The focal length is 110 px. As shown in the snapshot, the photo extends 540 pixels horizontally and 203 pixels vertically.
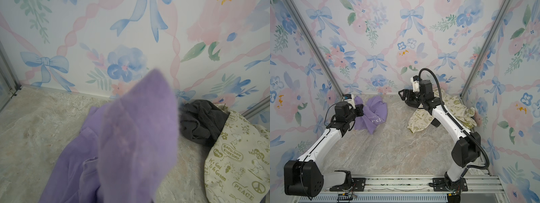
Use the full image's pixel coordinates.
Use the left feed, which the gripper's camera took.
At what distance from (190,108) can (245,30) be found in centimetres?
30.4

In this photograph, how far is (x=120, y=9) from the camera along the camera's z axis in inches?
12.35

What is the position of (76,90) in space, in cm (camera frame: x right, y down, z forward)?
(-24.9, -4.4, 46.9)

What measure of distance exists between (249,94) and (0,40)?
41.31 inches

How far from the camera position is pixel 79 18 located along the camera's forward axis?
0.313 meters

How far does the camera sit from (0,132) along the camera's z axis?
0.287m

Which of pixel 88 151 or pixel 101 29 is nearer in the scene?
pixel 88 151

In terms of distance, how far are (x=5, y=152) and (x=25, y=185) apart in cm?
9.8

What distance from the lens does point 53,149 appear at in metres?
0.305

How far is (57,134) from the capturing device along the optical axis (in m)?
0.331

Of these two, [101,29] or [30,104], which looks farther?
[30,104]

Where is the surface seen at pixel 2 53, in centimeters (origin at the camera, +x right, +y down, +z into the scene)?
(-40.8, -13.7, 33.2)

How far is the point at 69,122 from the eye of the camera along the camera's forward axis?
36.8 centimetres

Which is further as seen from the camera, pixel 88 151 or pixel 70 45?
pixel 70 45

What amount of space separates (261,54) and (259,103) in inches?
13.99

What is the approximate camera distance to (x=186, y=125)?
17.15 inches

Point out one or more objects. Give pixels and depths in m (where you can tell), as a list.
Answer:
- dark garment [200, 121]
- cream garment [242, 158]: 0.412 m

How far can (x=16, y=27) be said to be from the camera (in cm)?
30.4
